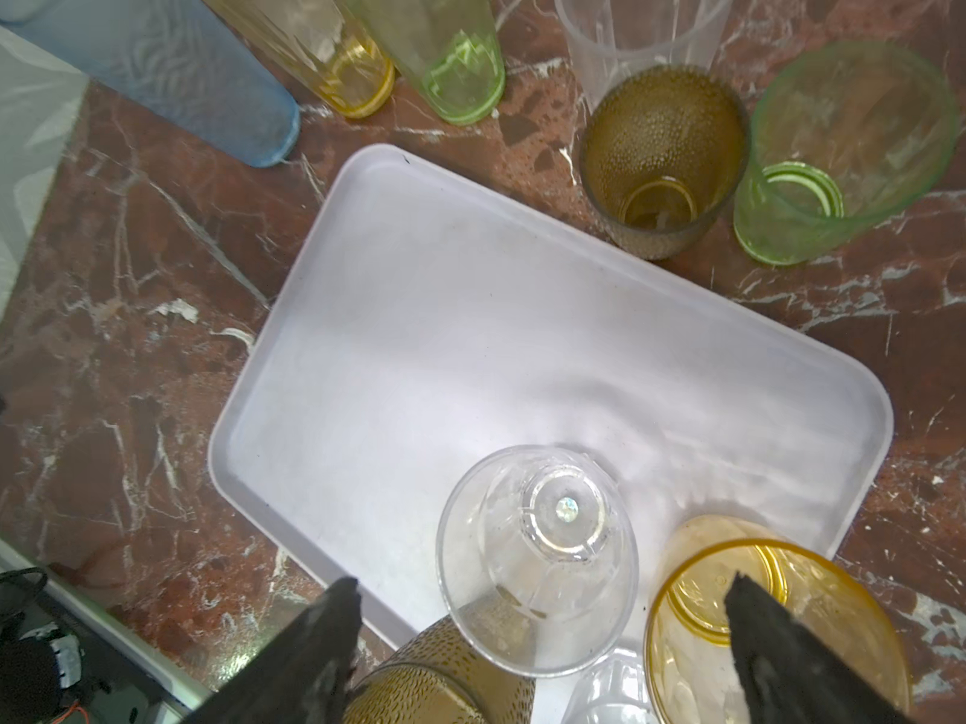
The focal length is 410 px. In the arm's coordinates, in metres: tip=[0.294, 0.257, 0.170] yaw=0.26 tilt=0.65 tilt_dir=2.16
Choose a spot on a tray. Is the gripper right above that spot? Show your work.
Tray: at (463, 330)
Where the gripper would land: (604, 496)
Gap right in the image: about -0.094 m
Gap up in the image: about 0.099 m
Image right, in the arm's axes = (cos(yaw), sin(yaw)) = (cos(0.26), sin(0.26)) = (0.966, 0.257)
Image up, in the arm's axes = (-sin(yaw), cos(yaw)) = (-0.257, 0.966)
Move = gap right * image right + gap up * image up = -0.094 * (0.966, 0.257) + 0.099 * (-0.257, 0.966) = (-0.116, 0.071) m
Goal = tip + move = (0.294, 0.257) + (-0.116, 0.071) = (0.178, 0.328) m
Distance to move = sqrt((-0.116)^2 + 0.071^2) = 0.136 m
Lined up (within 0.02 m)? 0.136 >= 0.02, so no
